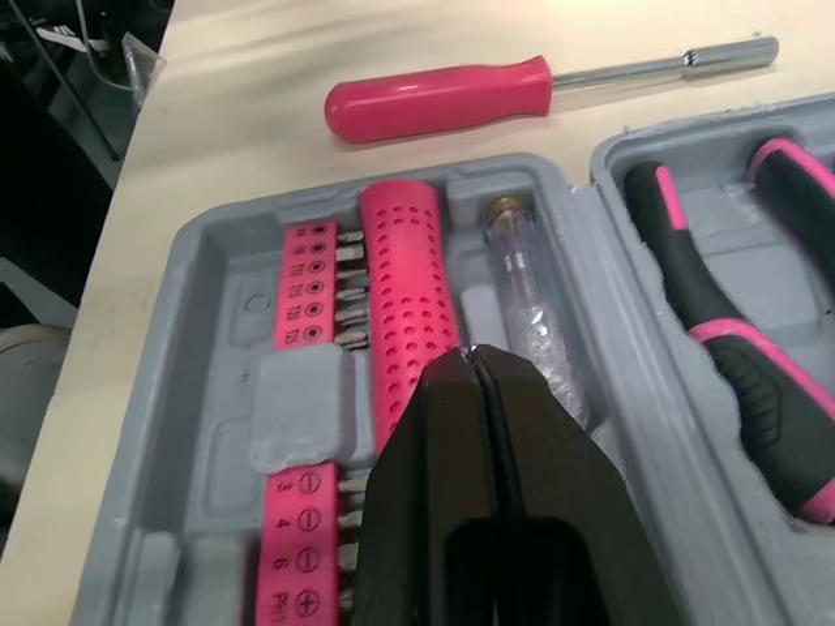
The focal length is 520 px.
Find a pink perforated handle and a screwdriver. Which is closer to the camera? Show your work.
Pink perforated handle: pixel (412, 316), depth ≈ 12.6 cm
Screwdriver: pixel (375, 110), depth ≈ 19.4 cm
Comparison: 12.6 < 19.4
Closer to the camera: pink perforated handle
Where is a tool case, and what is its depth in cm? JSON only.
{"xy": [172, 560], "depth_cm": 10.6}
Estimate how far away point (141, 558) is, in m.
0.107
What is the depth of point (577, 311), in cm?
12.5
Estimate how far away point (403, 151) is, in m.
0.195
